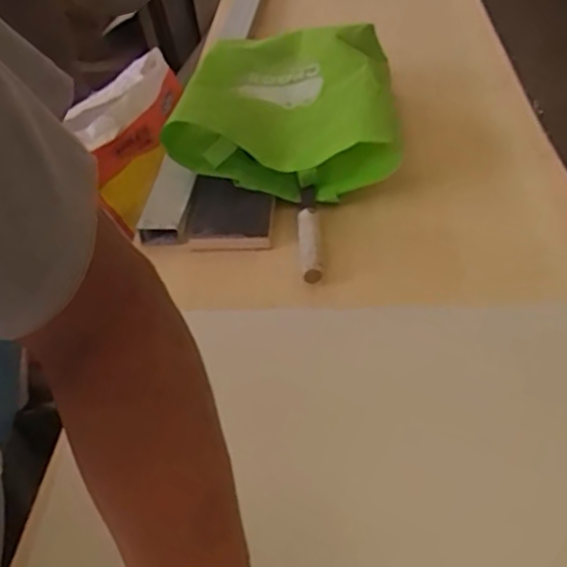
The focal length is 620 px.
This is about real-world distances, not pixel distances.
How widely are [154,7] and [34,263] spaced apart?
2.032 metres

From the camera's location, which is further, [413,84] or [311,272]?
[413,84]

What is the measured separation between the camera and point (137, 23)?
2.015 meters

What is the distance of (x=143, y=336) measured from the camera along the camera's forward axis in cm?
28.9

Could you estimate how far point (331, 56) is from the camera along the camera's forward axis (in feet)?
2.928

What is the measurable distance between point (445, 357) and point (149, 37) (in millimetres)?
1765

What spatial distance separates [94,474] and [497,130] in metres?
0.753

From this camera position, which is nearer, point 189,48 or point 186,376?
point 186,376

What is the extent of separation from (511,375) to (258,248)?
30.8cm

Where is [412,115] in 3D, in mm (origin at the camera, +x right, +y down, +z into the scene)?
(190, -248, 912)

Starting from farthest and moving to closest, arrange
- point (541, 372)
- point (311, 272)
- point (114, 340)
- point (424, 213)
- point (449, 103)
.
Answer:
point (449, 103)
point (424, 213)
point (311, 272)
point (541, 372)
point (114, 340)

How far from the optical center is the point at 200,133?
73.9cm

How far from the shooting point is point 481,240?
69.7 cm

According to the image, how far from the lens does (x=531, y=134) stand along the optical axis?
854 mm

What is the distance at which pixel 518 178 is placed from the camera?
0.769 m

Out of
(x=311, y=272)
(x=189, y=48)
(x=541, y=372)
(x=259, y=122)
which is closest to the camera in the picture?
(x=541, y=372)

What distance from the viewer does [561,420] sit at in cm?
54.0

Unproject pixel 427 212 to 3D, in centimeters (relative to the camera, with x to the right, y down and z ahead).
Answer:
(17.6, -8.6, 75.2)

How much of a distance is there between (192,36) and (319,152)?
160.9 centimetres

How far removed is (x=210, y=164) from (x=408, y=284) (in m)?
0.281

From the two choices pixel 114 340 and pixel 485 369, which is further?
pixel 485 369

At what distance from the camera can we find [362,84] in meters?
0.836

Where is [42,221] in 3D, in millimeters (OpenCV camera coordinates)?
(-93, -24, 237)
